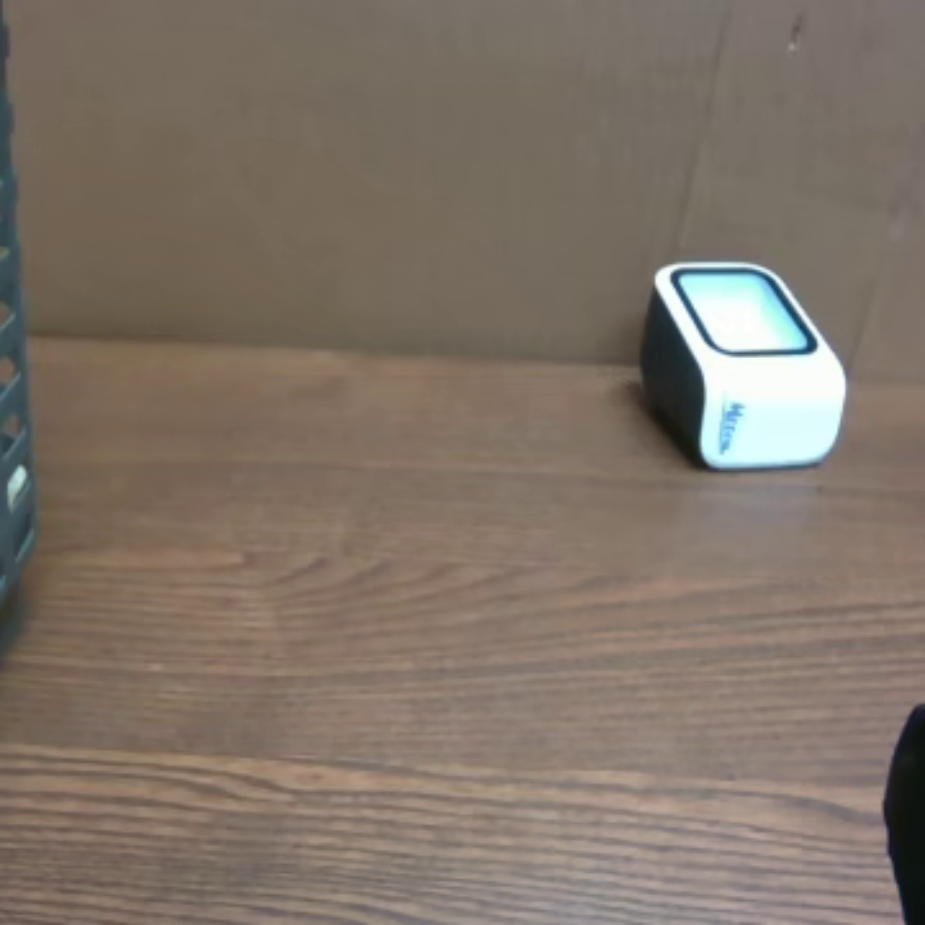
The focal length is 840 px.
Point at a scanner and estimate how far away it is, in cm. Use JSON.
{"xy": [746, 368], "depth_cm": 47.0}
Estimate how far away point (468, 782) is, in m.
0.296
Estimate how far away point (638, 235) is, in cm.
57.7
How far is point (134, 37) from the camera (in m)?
0.528
